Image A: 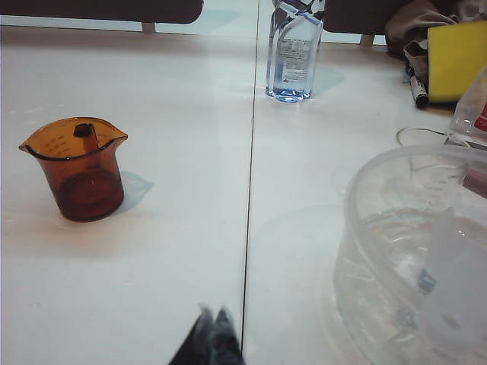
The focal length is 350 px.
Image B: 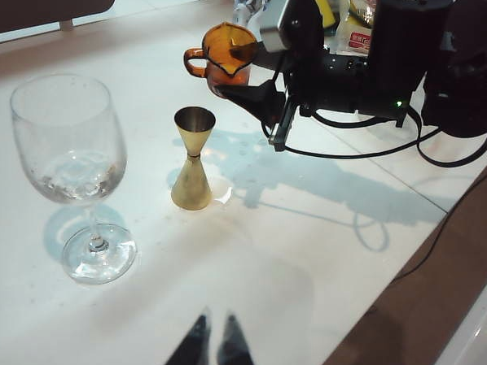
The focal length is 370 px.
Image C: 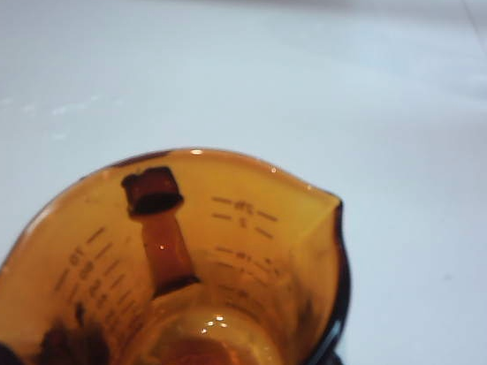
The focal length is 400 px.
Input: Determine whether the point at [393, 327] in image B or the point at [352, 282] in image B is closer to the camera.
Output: The point at [352, 282] in image B.
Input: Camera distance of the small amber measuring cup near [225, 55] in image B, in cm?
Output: 39.2 centimetres.
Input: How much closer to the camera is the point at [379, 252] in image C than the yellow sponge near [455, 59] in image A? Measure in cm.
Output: 26.4 centimetres.
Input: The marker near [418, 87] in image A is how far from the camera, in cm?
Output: 45.0 centimetres.
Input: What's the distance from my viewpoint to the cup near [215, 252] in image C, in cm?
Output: 10.3 centimetres.
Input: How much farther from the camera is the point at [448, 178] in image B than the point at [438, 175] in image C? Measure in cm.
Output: 38.2 centimetres.
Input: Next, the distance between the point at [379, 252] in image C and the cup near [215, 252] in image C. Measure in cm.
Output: 8.2 centimetres.
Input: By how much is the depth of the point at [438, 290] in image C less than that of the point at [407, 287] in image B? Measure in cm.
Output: 116.7 centimetres.
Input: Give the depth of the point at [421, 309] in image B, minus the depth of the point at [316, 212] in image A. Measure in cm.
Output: 97.9 centimetres.
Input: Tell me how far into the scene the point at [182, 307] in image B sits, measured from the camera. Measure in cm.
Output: 37.6 centimetres.
